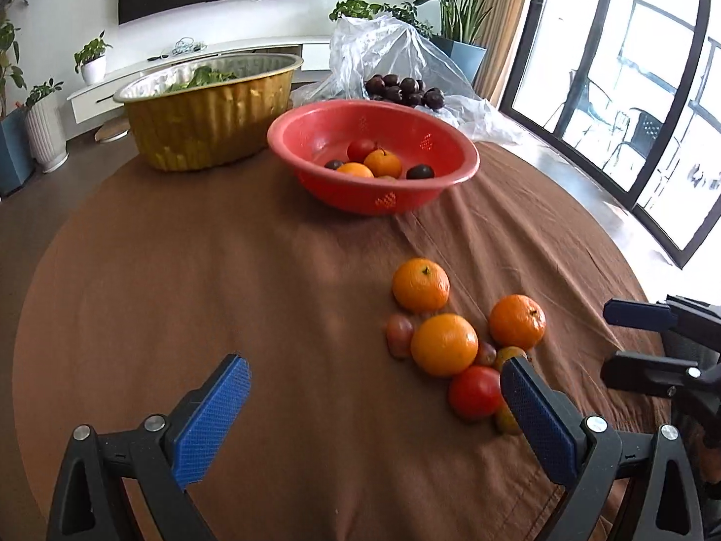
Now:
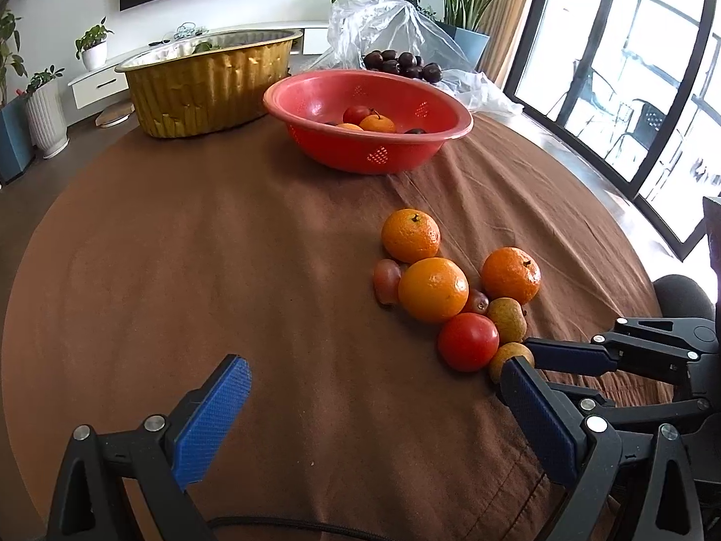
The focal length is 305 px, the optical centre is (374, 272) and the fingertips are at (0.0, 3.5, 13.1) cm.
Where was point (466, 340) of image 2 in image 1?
[475, 392]
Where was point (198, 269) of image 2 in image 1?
[210, 321]
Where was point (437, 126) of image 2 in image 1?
[444, 166]
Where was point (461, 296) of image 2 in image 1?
[471, 350]
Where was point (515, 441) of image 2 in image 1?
[519, 479]
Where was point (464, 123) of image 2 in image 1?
[471, 162]
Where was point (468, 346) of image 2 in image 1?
[477, 397]
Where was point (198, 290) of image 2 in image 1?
[212, 343]
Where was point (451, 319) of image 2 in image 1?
[462, 373]
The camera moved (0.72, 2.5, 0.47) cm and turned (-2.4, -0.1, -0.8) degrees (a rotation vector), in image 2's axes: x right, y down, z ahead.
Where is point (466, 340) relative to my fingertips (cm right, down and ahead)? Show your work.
Match in image 1: (475, 392)
Lens distortion: too large to triangulate
Estimated depth ≈ 14.3 cm
Right of the camera ≈ 4.5 cm
Down from the camera ≈ 3.4 cm
Offset = (right, down, depth) - fingertips = (4.5, 3.4, 14.3) - (0.0, 3.5, 13.1) = (4.5, -0.1, 1.2) cm
Between the fingers? maybe
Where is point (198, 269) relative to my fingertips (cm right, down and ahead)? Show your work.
Match in image 1: (210, 321)
Lens distortion: too large to triangulate
Estimated depth ≈ 17.2 cm
Right of the camera ≈ -11.3 cm
Down from the camera ≈ -0.2 cm
Offset = (right, down, depth) - fingertips = (-11.3, -0.2, 17.2) - (0.0, 3.5, 13.1) = (-11.3, -3.7, 4.1) cm
Between the fingers? no
